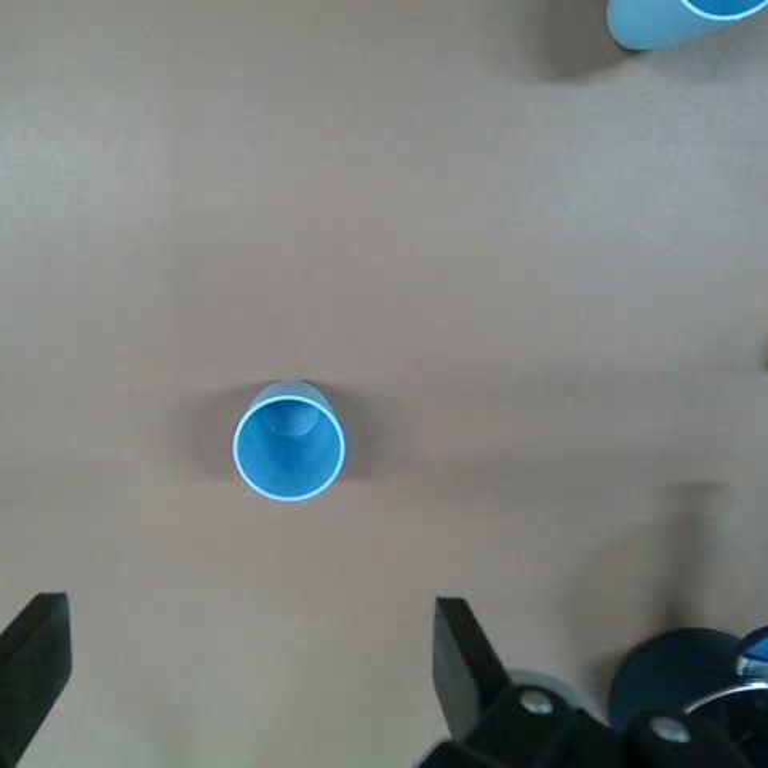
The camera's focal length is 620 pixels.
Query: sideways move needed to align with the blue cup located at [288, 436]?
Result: 0.6 centimetres right
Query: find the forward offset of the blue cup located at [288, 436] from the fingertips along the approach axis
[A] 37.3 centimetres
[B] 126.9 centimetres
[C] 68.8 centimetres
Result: A
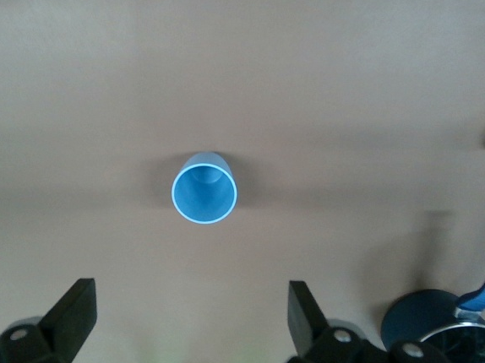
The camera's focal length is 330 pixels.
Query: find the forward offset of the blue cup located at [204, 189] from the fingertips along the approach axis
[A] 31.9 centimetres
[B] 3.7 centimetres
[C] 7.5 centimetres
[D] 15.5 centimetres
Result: A
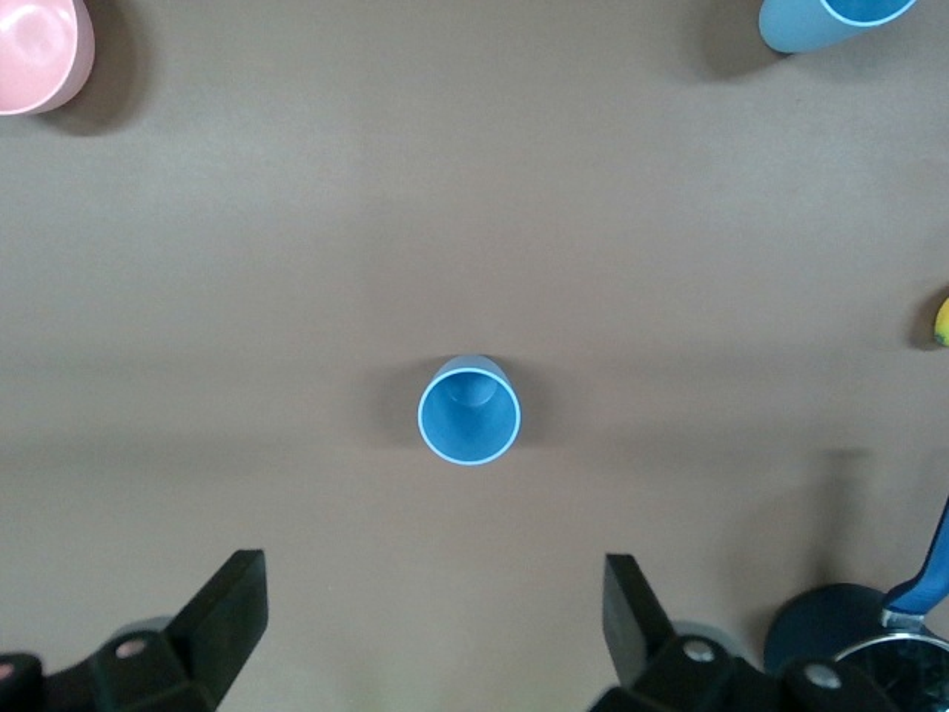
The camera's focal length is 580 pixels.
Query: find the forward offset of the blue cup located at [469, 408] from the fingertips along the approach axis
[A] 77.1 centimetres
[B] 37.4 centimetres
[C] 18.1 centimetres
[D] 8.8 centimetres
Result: B
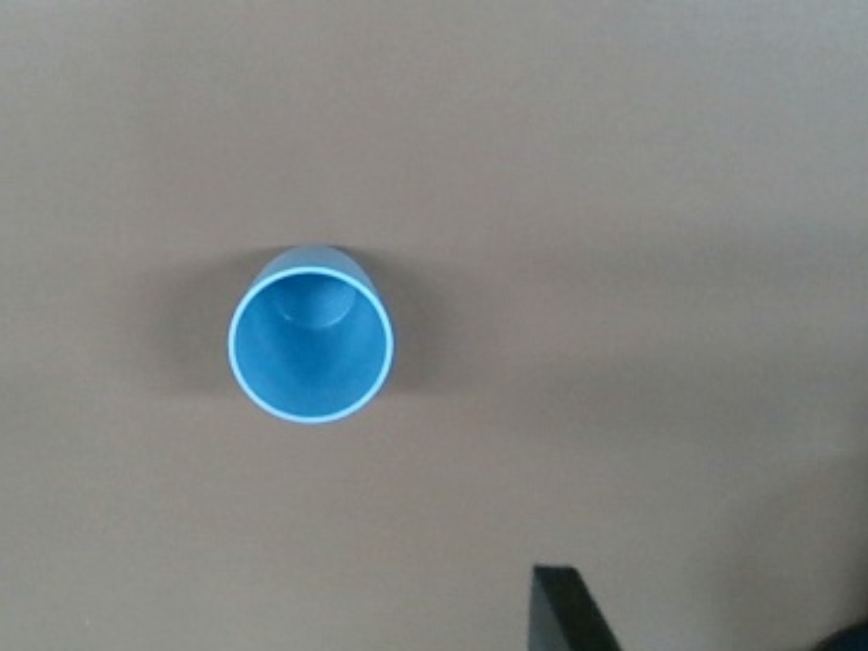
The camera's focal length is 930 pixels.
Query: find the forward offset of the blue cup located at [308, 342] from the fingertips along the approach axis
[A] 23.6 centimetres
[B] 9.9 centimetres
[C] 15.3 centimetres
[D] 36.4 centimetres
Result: D
